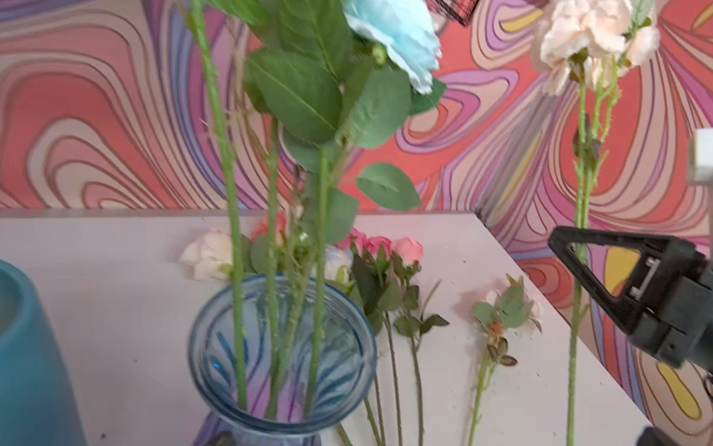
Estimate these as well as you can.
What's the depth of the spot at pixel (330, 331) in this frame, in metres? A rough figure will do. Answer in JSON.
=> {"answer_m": 0.27}
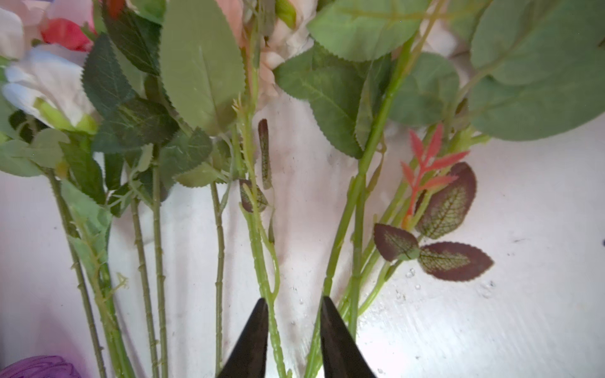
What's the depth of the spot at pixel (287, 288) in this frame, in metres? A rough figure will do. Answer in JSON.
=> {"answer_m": 0.15}
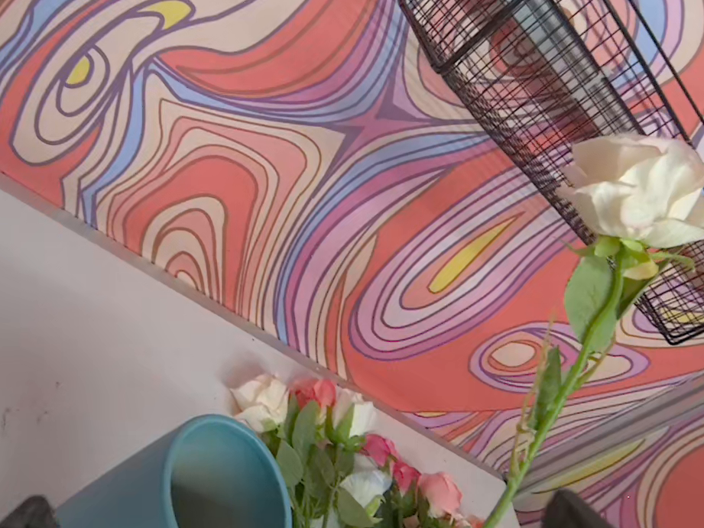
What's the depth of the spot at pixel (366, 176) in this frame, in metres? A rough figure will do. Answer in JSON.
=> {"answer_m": 0.58}
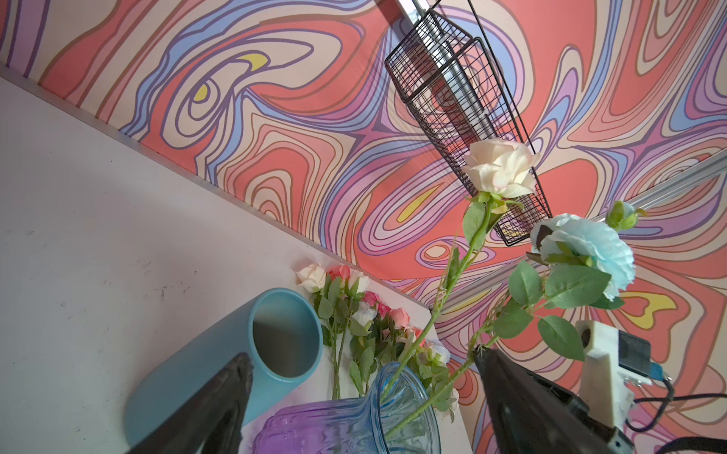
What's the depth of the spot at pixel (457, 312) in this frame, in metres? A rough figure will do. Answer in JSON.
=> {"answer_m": 0.95}
